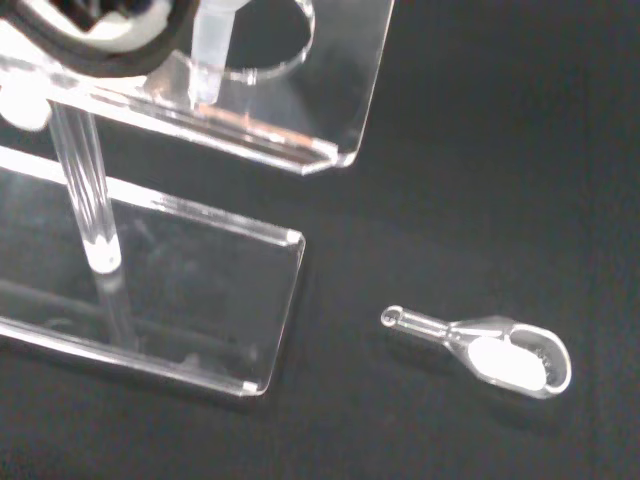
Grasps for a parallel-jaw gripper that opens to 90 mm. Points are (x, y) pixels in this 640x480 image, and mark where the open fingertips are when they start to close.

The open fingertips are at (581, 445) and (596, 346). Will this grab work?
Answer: No

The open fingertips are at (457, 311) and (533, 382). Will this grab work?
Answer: No

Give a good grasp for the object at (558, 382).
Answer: [[495, 399], [516, 304]]

